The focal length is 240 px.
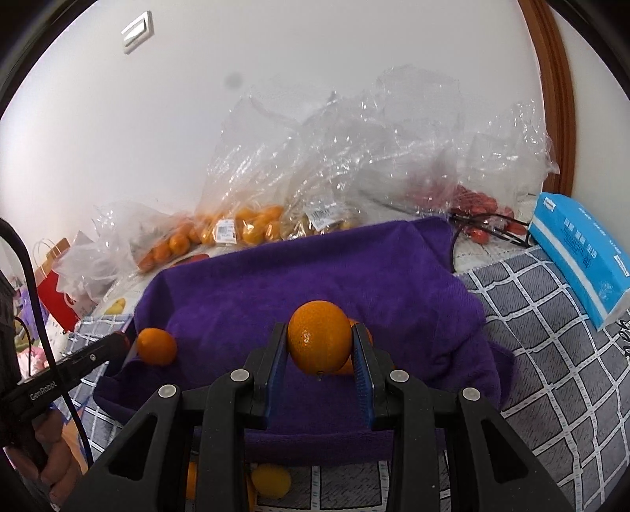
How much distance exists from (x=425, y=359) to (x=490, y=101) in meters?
0.441

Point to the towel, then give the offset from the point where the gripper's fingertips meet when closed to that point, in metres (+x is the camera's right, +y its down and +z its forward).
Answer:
(335, 268), offset (0.015, -0.037, 0.130)

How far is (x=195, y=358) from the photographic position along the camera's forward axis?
0.199 m

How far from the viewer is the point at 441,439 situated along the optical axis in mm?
92

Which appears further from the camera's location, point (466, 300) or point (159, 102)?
point (159, 102)

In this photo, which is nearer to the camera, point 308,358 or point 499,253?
point 308,358

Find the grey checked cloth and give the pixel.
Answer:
(551,335)

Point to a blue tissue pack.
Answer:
(579, 252)

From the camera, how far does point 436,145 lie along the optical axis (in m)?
0.205

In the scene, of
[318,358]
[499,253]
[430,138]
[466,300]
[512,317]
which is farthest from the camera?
[499,253]

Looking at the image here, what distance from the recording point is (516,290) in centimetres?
17.5

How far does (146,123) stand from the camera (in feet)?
1.084

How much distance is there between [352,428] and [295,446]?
4.3cm

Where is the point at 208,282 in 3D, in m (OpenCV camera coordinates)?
(-0.138, 0.017, 0.280)

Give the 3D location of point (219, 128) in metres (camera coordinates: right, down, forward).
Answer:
(-0.175, -0.244, 0.348)

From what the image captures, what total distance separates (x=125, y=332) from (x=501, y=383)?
1.169 ft

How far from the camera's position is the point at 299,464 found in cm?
11.2

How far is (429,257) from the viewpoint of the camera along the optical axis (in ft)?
0.639

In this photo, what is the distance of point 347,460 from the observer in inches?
4.22

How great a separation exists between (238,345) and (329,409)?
0.340 feet

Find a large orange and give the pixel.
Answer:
(319, 338)
